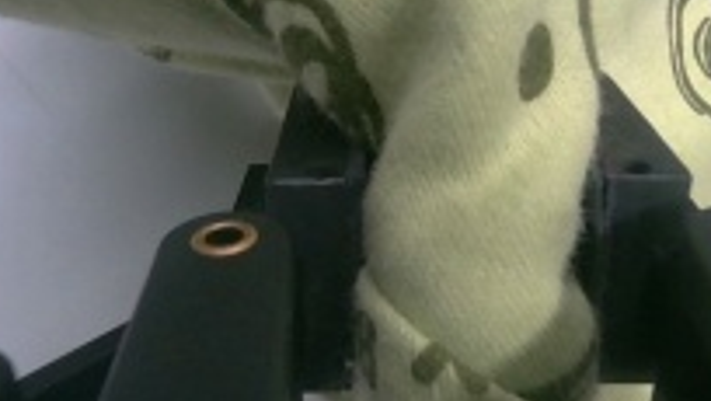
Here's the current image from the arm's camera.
<question>From this vantage point, how far off is the cloth @ (461, 67)?
(A) 0.071 m
(B) 0.129 m</question>
<answer>A</answer>
<question>How far off is point (385, 54) from whoever took this picture?
(A) 0.077 m
(B) 0.120 m</question>
<answer>A</answer>
<question>How far does the camera sit from point (64, 343)?
(A) 0.090 m
(B) 0.176 m</question>
<answer>B</answer>
<question>Does point (47, 127) fall at a range of less than 0.1 m from the camera?
(A) Yes
(B) No</question>
<answer>B</answer>
<question>Is point (587, 106) out past 0.1 m from the camera?
(A) Yes
(B) No</question>
<answer>B</answer>
<question>Next, the distance between point (458, 350) and the cloth @ (461, 67). [meters]</question>
<answer>0.028 m.</answer>
<question>how far away is point (538, 207) from the camera in this shot
(A) 0.074 m
(B) 0.140 m</question>
<answer>A</answer>
<question>What's the depth to point (458, 350)?
(A) 0.077 m
(B) 0.125 m
(C) 0.202 m</question>
<answer>A</answer>
